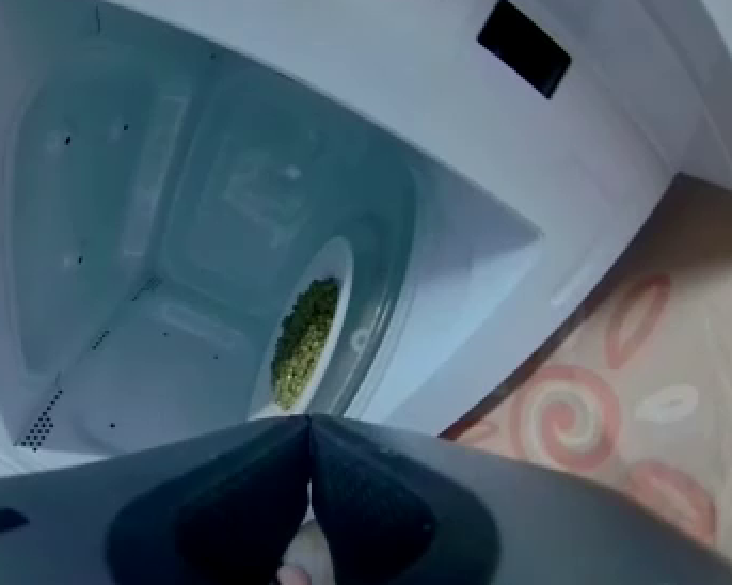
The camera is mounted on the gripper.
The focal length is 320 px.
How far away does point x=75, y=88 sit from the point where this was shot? 4 inches or so.
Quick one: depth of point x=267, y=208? Somewhere near 12 inches.
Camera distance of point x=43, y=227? Its depth is about 5 inches.
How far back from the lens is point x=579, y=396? The camera is 4 inches from point x=579, y=396.
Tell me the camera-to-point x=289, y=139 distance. Roughly 10 inches.
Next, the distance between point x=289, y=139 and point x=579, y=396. Approximately 11 inches.
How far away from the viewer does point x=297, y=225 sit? That's 12 inches.
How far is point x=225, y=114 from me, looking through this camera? Close to 9 inches.
